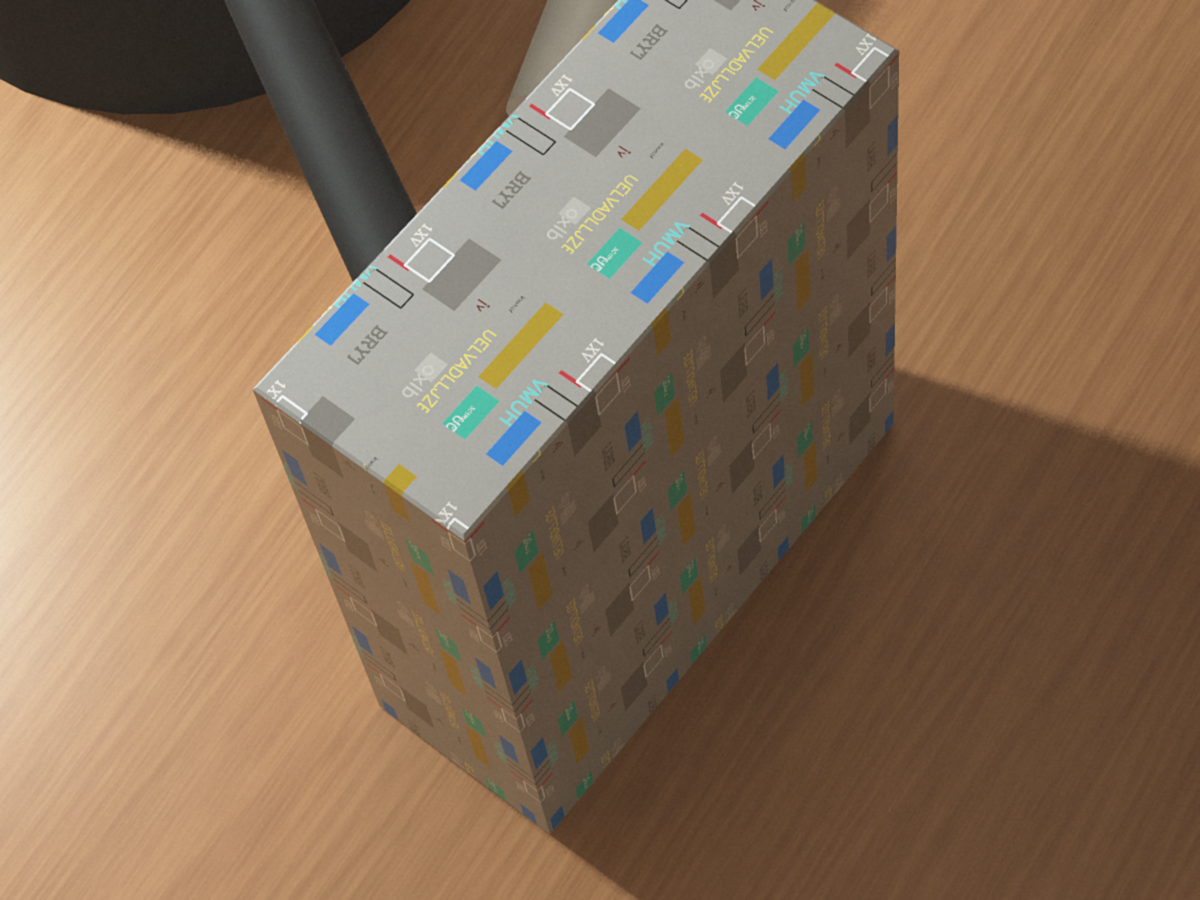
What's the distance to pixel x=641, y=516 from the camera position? ~27.6 in.
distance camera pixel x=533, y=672 ~27.6 in.
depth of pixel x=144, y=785 ~31.5 in.
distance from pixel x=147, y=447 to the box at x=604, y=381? ~10.1 in.
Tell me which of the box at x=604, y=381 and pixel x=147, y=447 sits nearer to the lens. The box at x=604, y=381.
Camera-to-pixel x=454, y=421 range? ~24.8 in.
